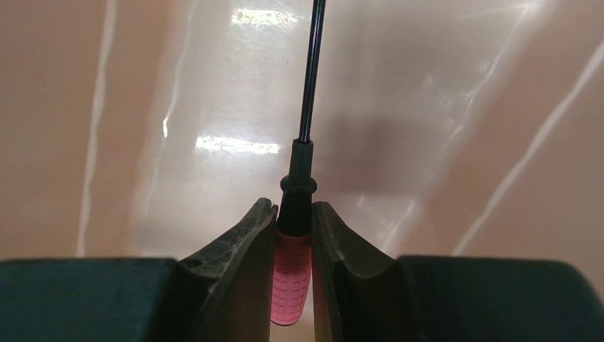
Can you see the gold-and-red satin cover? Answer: nope
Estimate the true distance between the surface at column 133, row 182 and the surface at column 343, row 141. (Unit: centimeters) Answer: 12.1 cm
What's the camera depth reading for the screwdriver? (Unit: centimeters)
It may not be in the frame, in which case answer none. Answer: 13.4 cm
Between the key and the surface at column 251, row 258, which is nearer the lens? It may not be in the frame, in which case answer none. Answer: none
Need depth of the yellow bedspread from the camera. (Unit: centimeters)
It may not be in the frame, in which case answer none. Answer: none
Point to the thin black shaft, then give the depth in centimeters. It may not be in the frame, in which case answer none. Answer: column 310, row 70, 11.6 cm
